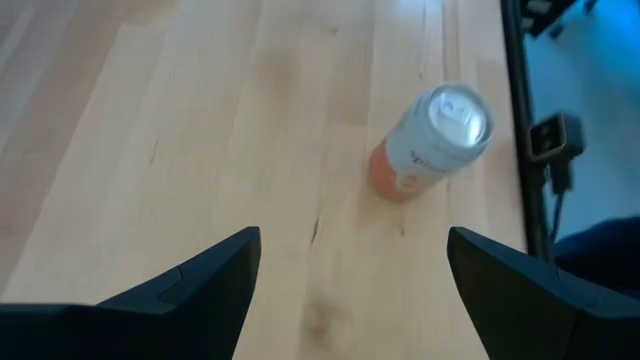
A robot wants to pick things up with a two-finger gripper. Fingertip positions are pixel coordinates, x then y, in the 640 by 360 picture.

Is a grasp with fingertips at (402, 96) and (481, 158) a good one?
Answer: Yes

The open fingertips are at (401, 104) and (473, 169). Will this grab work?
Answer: Yes

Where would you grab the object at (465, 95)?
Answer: [[400, 99], [474, 175]]

